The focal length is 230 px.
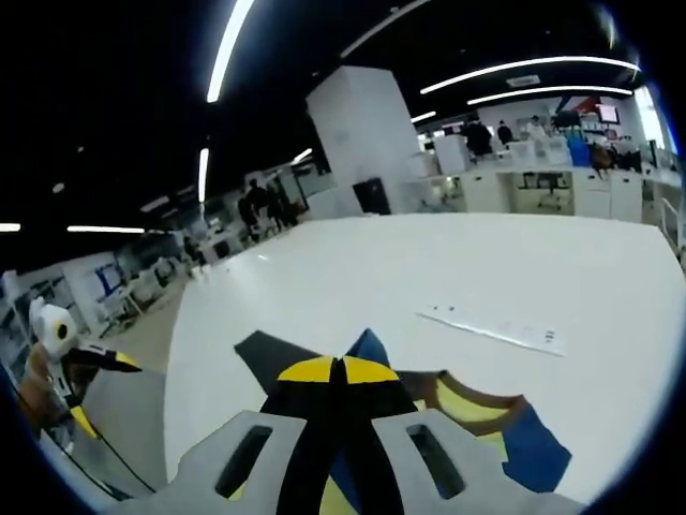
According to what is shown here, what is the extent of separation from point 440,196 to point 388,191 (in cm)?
75.6

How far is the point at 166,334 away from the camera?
8.897ft

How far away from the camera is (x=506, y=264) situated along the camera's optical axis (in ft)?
1.40

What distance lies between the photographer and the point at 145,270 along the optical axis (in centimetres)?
421.2

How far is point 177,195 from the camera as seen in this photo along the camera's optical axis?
4560 millimetres

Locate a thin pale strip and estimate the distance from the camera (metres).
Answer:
[505, 327], 0.281 metres

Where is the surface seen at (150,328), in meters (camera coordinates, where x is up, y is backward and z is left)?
(-1.319, -2.994, 3.509)

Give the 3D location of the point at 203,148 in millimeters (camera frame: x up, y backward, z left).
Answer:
(2218, -3622, 2757)

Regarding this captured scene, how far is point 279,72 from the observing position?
2.34 meters

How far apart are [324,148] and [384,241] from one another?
3011mm

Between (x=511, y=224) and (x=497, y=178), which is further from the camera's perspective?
(x=497, y=178)

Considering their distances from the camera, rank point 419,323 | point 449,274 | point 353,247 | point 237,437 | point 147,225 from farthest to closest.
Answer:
point 147,225, point 353,247, point 449,274, point 419,323, point 237,437

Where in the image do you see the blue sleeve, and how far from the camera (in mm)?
[367, 346], 139 mm

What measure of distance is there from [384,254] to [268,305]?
40.4 cm

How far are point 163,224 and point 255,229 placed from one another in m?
2.60

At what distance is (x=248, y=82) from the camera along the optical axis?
2306 millimetres

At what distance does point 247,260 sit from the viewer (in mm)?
1418

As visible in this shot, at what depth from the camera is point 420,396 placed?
0.24m

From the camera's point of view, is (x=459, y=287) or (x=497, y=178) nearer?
(x=459, y=287)

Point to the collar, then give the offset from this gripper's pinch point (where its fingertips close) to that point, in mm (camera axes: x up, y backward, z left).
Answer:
(471,391), offset (-113, -88, -156)
